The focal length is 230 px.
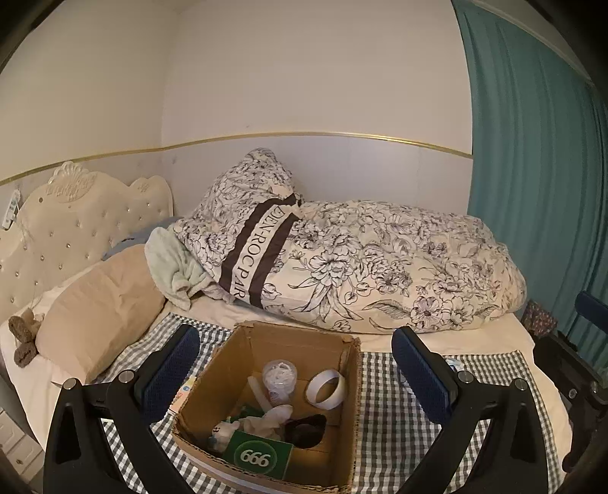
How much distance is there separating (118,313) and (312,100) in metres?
1.31

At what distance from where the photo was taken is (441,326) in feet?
1.80

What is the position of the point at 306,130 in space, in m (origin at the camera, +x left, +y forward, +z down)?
(-0.062, 1.151, -0.715)

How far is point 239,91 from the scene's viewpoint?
1142mm

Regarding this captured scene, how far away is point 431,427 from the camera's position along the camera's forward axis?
31.5 cm

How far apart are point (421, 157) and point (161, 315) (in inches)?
53.43

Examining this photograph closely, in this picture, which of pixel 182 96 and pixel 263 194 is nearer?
pixel 263 194

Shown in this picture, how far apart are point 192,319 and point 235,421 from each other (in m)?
0.39

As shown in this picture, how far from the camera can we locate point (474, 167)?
93.8cm

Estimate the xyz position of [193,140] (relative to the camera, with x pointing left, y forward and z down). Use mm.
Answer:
(690, 1344, -825)

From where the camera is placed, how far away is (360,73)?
36.69 inches

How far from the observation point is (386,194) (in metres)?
1.16

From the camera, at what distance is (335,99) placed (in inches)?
40.78

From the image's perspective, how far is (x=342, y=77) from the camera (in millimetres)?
971

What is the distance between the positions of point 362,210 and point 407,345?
2.507ft

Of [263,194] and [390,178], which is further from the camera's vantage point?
[390,178]

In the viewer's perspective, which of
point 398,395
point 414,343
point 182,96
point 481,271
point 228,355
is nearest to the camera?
point 414,343

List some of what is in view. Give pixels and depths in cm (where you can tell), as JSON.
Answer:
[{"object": "small packet", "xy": [182, 395]}, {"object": "beige pillow", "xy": [103, 315], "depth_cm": 45.2}, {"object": "clear plastic jar", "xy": [279, 374]}, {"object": "teal curtain", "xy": [532, 152]}, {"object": "grey checked cloth", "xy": [395, 410], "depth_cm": 37.0}, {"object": "flowered duvet", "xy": [399, 266], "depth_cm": 61.5}]
